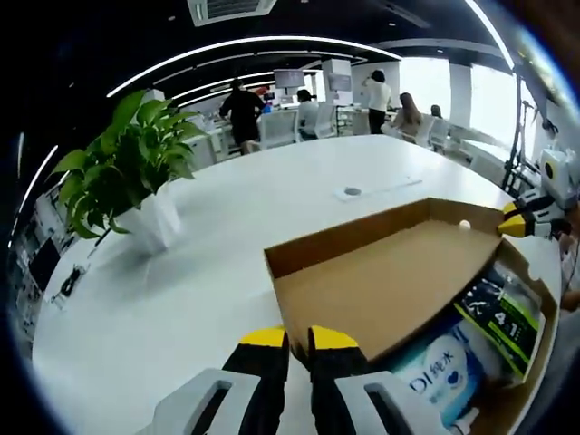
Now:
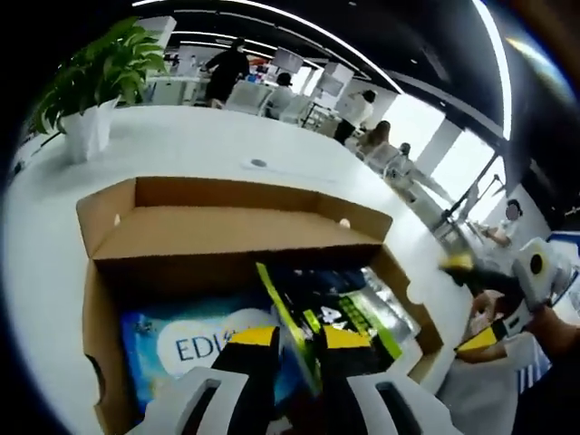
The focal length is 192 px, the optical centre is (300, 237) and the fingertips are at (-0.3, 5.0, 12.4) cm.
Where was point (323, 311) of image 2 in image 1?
[497, 317]
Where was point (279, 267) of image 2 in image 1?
[461, 296]
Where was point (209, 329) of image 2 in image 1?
[419, 369]
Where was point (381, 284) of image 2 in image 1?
[508, 272]
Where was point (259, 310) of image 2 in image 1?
[446, 336]
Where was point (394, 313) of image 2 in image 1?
[525, 294]
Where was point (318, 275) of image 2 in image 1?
[479, 288]
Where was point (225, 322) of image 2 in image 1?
[426, 358]
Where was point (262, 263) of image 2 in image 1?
[453, 299]
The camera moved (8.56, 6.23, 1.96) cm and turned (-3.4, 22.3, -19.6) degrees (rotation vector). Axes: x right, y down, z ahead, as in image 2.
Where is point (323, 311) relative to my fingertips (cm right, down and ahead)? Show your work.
Match in image 1: (497, 317)
Lens distortion: too large to triangulate
Depth by eye ~ 13.8 cm
Right of the camera ~ 1.8 cm
Down from the camera ~ 5.7 cm
From the fingertips = (right, down, depth) - fingertips = (1.8, 5.7, 13.8) - (-0.3, 5.0, 12.4) = (2.1, 0.7, 1.4) cm
Between the fingers? maybe
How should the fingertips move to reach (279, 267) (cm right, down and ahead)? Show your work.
Match in image 1: (461, 296)
Lens distortion: too large to triangulate
Depth by eye ~ 15.8 cm
Right of the camera = (x - centre x) * depth / focal length = (279 - 300) * 15.8 / 192 = -1.7 cm
Down from the camera = (y - centre y) * depth / focal length = (267 - 237) * 15.8 / 192 = 2.5 cm
From the fingertips = (right, down, depth) - fingertips = (-1.7, 2.5, 15.8) - (-0.3, 5.0, 12.4) = (-1.4, -2.5, 3.4) cm
Between the fingers? no
